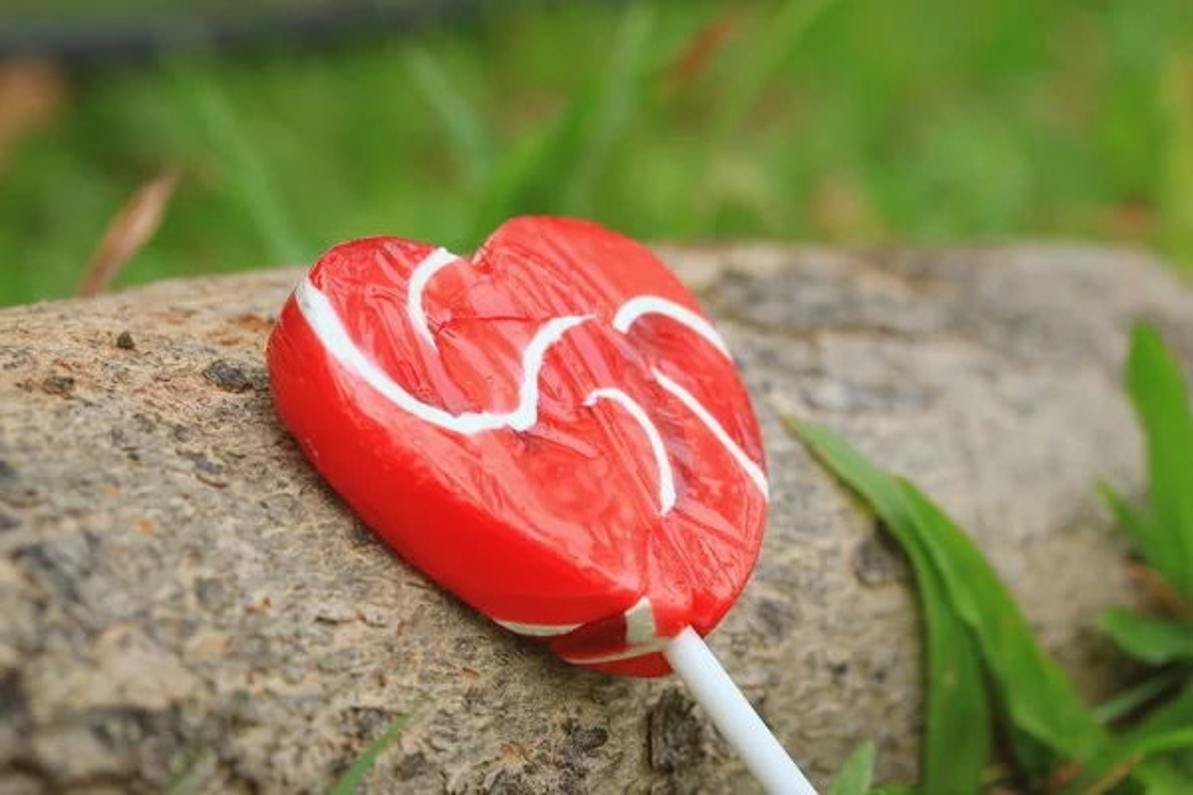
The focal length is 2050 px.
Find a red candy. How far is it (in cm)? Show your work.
Location: (533, 432)
Opposite edges: (307, 277), (748, 575)
Span in the image = √((748 − 307)² + (575 − 277)²) = 532 px
Physical span ≈ 5.3 cm
Distance = focal length × physical span ÷ span in the image = 2050 × 5.3 ÷ 532 = 20.4 cm
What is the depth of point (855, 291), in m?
0.288
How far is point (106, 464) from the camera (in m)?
0.193
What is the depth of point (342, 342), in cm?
20.0
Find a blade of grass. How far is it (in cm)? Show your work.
Location: (1007, 640)
Opposite edges: (901, 479), (1086, 760)
Span in the image = √((1086 − 901)² + (760 − 479)²) = 336 px
Physical span ≈ 3.9 cm
Distance = focal length × physical span ÷ span in the image = 2050 × 3.9 ÷ 336 = 23.8 cm
